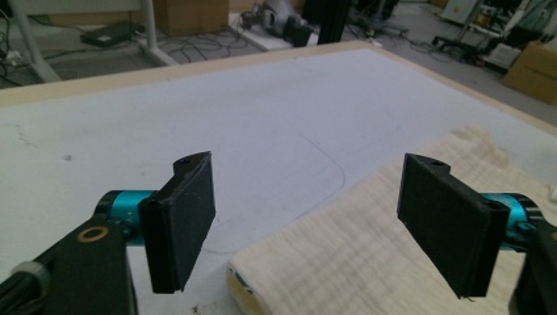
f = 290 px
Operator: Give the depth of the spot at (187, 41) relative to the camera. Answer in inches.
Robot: 83.1
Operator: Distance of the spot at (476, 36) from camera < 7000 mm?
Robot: yes
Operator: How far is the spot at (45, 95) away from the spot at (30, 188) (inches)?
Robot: 5.1
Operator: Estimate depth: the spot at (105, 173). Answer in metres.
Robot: 0.209
